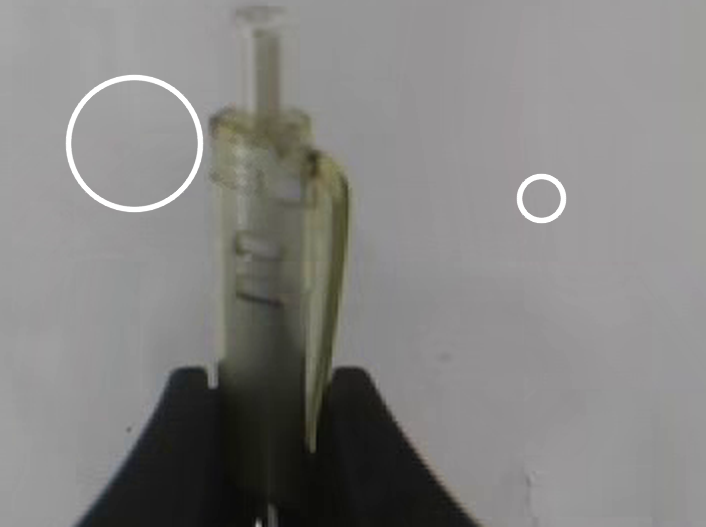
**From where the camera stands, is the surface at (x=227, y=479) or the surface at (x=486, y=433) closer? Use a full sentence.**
The surface at (x=227, y=479) and the surface at (x=486, y=433) differ in depth, and the closer of them is the surface at (x=227, y=479).

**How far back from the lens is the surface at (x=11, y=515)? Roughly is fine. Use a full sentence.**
The surface at (x=11, y=515) sits 8 inches from the camera.

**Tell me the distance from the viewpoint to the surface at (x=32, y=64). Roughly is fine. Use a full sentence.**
The estimated depth of the surface at (x=32, y=64) from the camera is 7 inches.

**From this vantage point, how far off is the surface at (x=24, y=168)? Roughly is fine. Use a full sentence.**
From where the picture was taken, the surface at (x=24, y=168) is about 8 inches away.

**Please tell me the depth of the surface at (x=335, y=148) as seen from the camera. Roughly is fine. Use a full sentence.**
From where the picture was taken, the surface at (x=335, y=148) is about 8 inches away.

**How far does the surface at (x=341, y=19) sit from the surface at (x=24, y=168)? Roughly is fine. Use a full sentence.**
distance from the surface at (x=24, y=168) to the surface at (x=341, y=19) is roughly 3 inches

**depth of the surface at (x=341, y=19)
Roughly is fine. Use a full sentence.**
From the viewpoint of this photo, the surface at (x=341, y=19) is 7 inches away.

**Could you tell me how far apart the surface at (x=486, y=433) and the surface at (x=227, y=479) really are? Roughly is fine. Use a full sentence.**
Going straight from the surface at (x=486, y=433) to the surface at (x=227, y=479) covers 4 inches.

